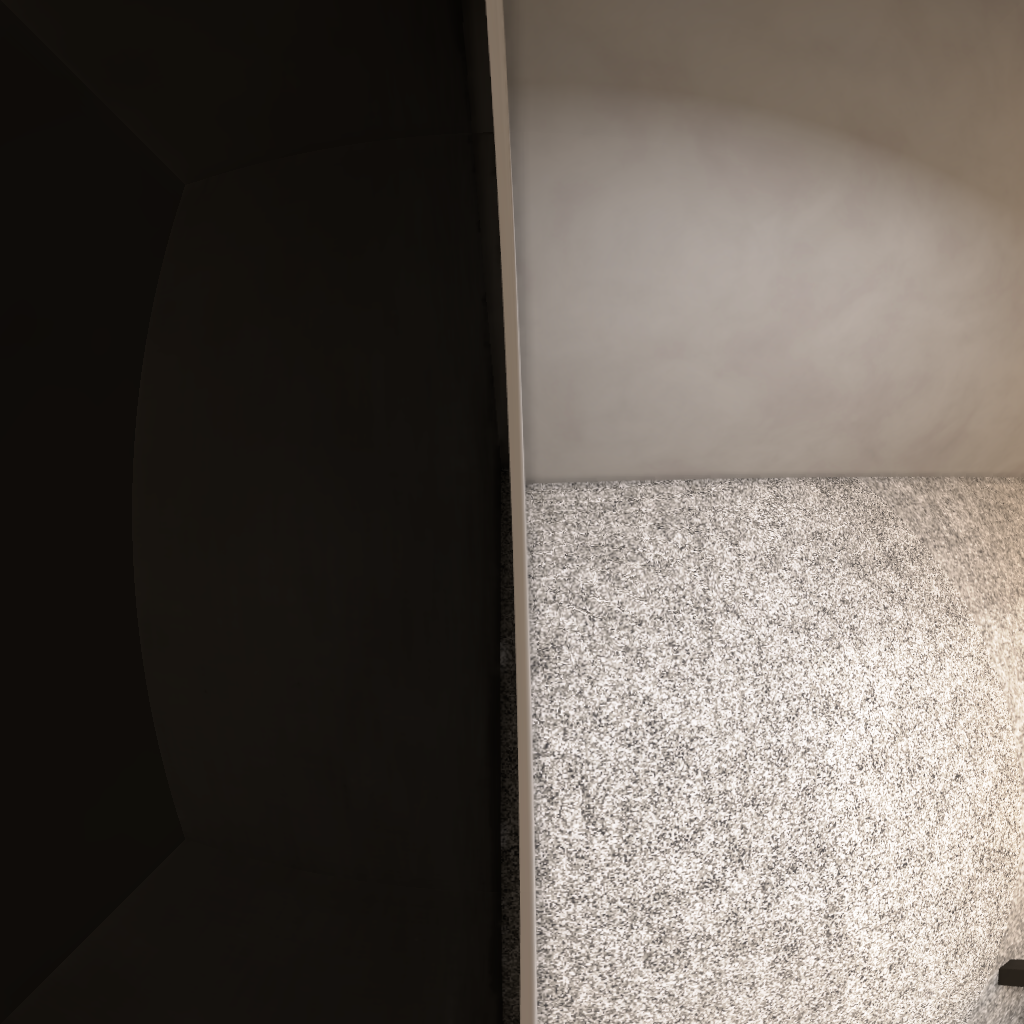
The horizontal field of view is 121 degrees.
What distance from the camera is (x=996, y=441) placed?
136.2 centimetres

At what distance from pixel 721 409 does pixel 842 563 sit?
68.5 centimetres

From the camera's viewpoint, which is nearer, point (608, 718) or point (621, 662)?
point (608, 718)

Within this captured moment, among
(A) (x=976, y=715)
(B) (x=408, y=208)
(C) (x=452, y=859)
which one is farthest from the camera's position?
(A) (x=976, y=715)

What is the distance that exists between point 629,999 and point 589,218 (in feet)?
5.862

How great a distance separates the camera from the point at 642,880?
88.7 cm

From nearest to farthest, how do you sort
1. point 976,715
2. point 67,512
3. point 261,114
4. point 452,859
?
point 67,512 → point 261,114 → point 452,859 → point 976,715

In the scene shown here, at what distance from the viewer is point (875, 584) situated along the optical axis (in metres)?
1.306

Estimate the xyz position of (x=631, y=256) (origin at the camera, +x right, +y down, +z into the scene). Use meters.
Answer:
(0.272, -0.581, 0.973)

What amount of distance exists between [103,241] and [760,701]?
1433mm

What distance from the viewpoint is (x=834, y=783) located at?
3.151 feet

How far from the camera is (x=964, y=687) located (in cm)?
103.6

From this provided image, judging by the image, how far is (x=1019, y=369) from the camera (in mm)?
1050

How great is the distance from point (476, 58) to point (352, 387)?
95.8 centimetres

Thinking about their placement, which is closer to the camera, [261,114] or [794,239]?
[261,114]

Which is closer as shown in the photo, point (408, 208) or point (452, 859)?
point (408, 208)

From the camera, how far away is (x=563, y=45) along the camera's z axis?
59.4 centimetres

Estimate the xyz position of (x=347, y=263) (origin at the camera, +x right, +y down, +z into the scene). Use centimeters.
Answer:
(-7.9, -11.9, 20.2)

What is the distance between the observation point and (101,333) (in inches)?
2.58

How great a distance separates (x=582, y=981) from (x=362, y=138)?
4.660 ft

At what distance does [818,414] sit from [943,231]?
2.410ft

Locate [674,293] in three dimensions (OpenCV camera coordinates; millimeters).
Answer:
(394, -529, 1045)

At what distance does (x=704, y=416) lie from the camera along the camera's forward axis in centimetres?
136.9
